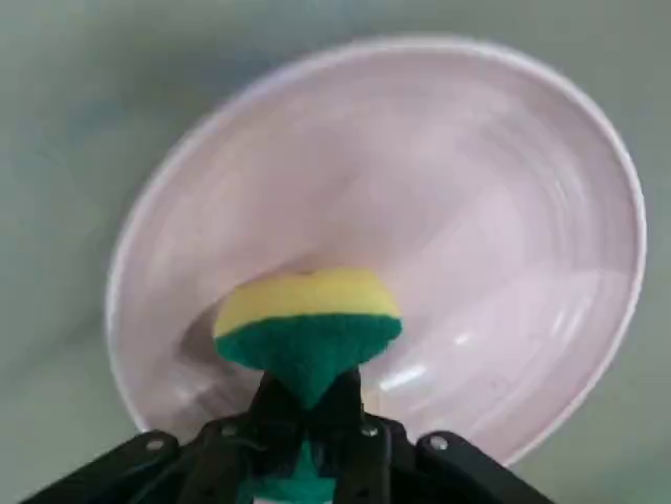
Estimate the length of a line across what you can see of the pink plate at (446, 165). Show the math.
True size ≈ 18.5 cm
Edge pixels: (127, 222), (643, 263)
Apparent size = √((643 − 127)² + (263 − 222)²) = 518 px
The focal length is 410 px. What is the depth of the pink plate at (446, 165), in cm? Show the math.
Distance = focal length × true size / apparent size = 410 × 18.5 / 518 = 14.6 cm
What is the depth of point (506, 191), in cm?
15.3
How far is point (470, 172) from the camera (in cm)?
14.9
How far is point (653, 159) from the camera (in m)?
0.167
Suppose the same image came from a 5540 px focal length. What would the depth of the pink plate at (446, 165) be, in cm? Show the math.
Distance = focal length × true size / apparent size = 5540 × 18.5 / 518 = 197.9 cm
